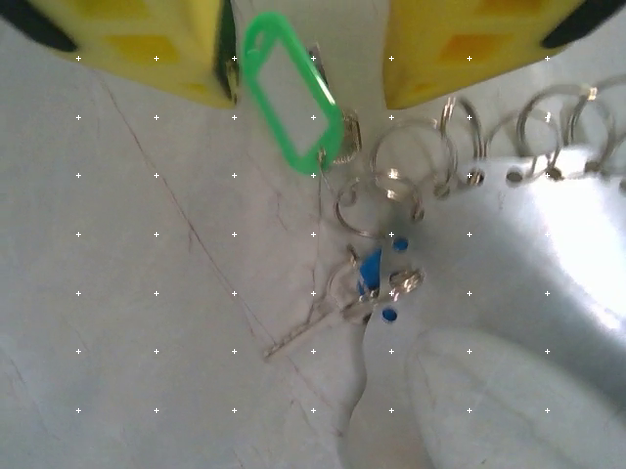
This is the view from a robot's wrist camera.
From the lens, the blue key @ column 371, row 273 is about 10.9 centimeters away.
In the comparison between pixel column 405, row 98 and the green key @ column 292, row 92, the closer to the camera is pixel column 405, row 98.
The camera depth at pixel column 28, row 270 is 12.7 centimeters.
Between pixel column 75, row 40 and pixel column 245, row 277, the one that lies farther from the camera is pixel column 245, row 277.
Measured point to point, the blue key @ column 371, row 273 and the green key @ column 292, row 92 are 5.7 centimeters apart.
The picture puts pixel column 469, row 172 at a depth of 10.5 centimeters.
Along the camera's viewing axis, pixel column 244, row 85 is 11.4 centimeters out.
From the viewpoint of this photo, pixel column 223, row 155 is 11.6 centimeters away.
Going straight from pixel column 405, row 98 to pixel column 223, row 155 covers 5.8 centimeters.
